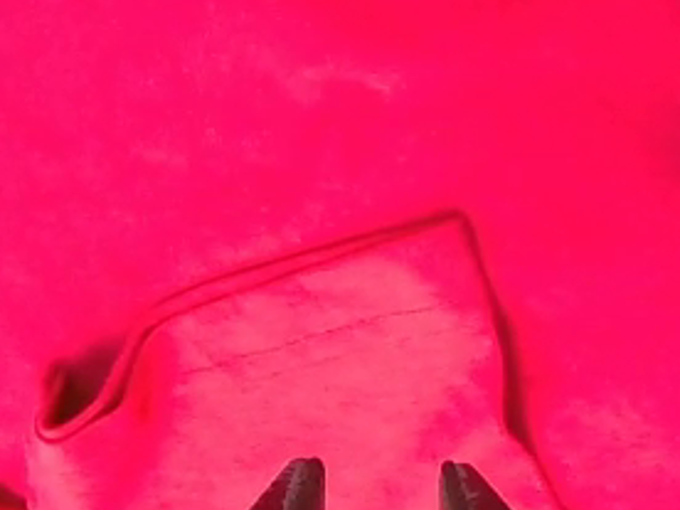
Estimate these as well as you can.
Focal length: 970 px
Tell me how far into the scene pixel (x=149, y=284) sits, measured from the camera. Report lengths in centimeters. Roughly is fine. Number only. 24
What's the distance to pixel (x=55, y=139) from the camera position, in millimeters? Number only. 233
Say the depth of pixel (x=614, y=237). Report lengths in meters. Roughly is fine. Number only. 0.18
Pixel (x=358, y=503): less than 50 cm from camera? Yes
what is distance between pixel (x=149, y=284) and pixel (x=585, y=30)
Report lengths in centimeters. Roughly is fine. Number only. 12
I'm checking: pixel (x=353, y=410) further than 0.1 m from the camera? Yes
